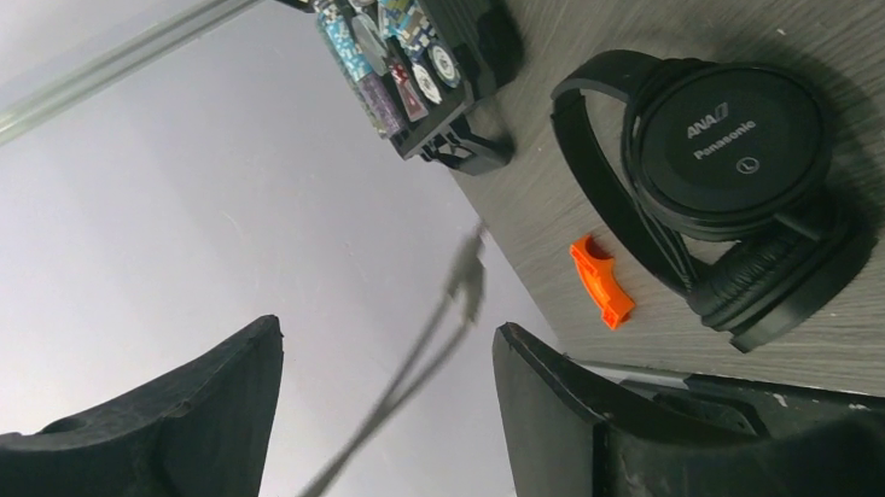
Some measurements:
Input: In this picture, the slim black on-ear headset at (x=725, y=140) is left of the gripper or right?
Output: Right.
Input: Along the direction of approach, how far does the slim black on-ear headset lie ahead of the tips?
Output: ~85 millimeters.
